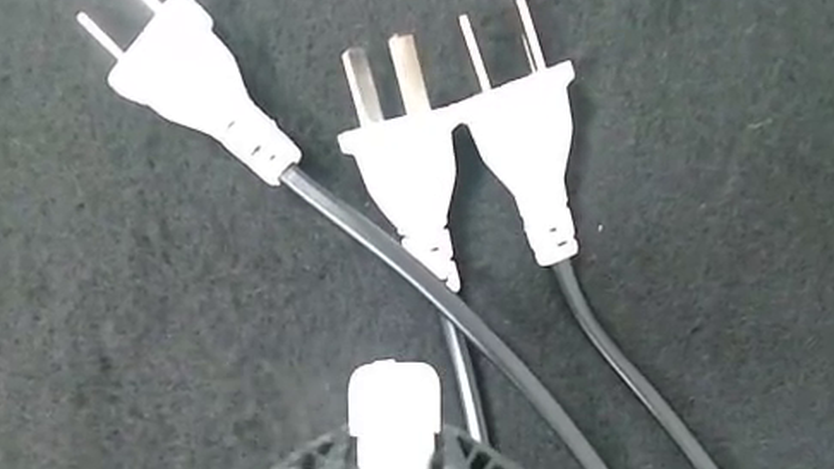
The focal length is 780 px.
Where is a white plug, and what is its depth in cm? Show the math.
Location: (393, 438)
Edges: (357, 453), (435, 453)
Span in pixels = 435 - 357 = 78 px
Actual span ~ 1.3 cm
Depth = focal length * actual span / span in pixels = 780 * 1.3 / 78 = 13.0 cm
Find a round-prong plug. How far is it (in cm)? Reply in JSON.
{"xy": [189, 69], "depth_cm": 15.8}
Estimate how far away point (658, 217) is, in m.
0.169
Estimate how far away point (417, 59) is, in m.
0.155
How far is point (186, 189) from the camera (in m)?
0.174
